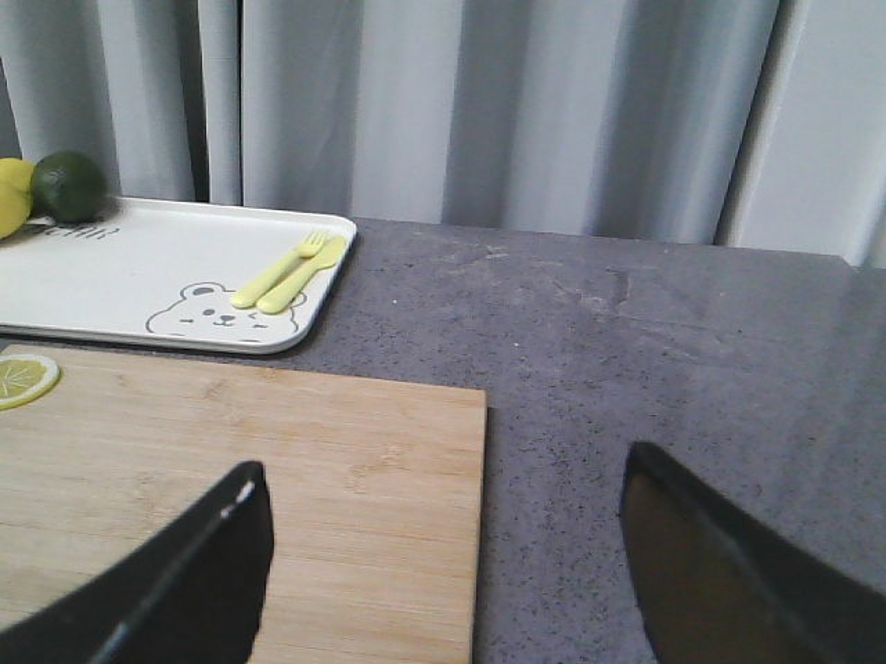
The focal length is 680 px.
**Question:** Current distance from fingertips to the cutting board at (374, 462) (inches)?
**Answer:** Something like 11 inches.

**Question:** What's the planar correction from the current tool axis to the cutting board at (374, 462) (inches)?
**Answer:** Move 2 inches to the left and 6 inches down.

